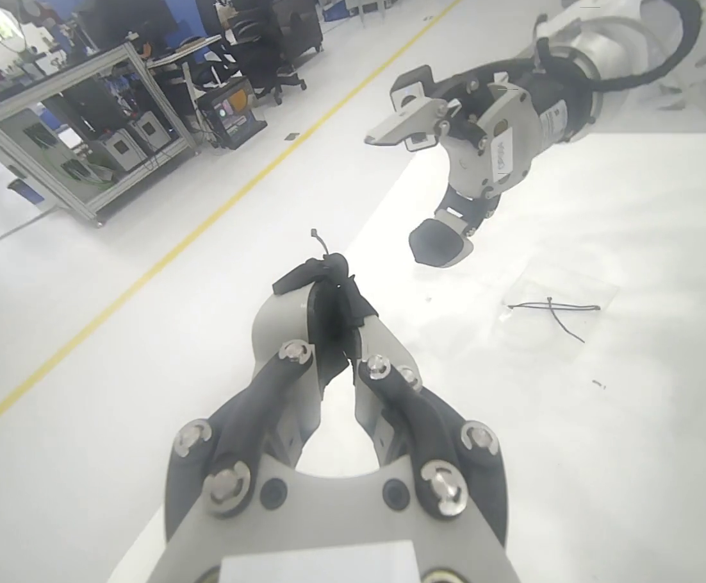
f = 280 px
### What's the range from the camera to the spot at (x=147, y=119) in m?
2.48 meters

### Find the distance between the spot at (x=558, y=232) and the camera. Measure in m.
0.46 meters

### What's the camera's distance to the spot at (x=116, y=376) in m?
1.38 meters

